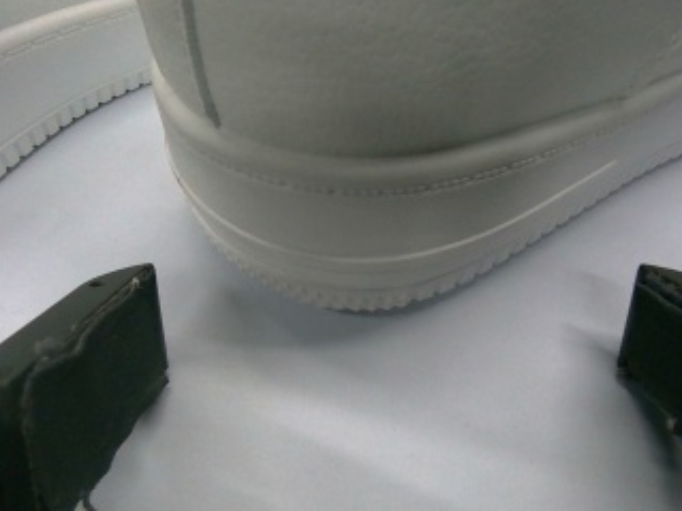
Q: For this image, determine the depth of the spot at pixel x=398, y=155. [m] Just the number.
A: 0.071
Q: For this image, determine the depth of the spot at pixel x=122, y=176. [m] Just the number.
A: 0.135
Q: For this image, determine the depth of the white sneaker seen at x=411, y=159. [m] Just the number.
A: 0.072
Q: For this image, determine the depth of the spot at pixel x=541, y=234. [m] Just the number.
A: 0.109
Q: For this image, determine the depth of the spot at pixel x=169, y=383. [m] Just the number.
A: 0.087
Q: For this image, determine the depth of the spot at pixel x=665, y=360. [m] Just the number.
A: 0.074
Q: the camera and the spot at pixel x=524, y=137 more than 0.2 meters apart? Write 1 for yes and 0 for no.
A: 0
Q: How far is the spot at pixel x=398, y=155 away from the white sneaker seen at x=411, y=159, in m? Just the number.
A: 0.002
